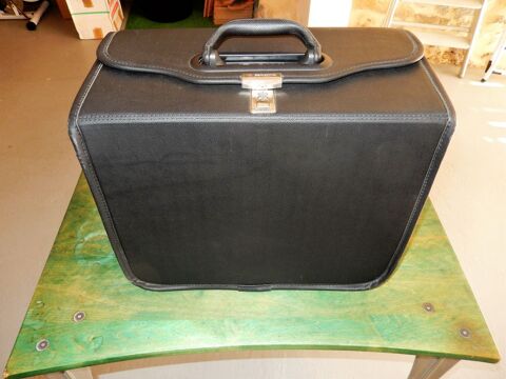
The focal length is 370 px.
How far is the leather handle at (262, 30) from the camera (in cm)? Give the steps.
Edges: (202, 50), (321, 48)
Physical size ≈ 16.0 cm
Size in pixels = √((321 - 202)² + (50 - 48)²) = 119 px
Distance = focal length · physical size / size in pixels = 370 · 16.0 / 119 = 49.7 cm
